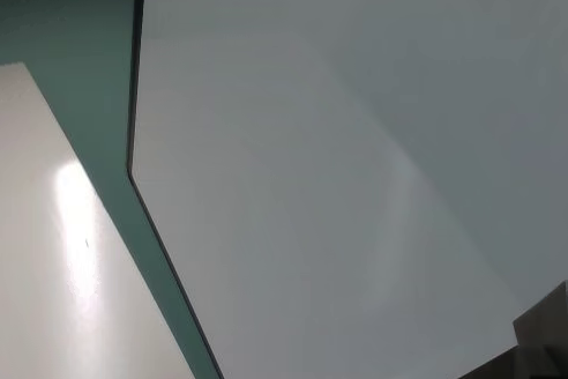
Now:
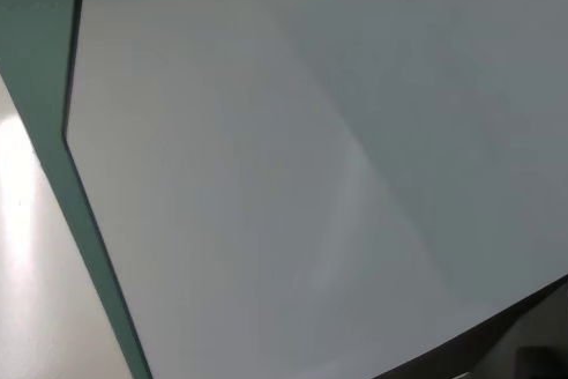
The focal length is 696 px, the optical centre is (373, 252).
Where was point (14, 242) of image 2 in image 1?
[84, 281]
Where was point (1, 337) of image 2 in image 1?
[80, 374]
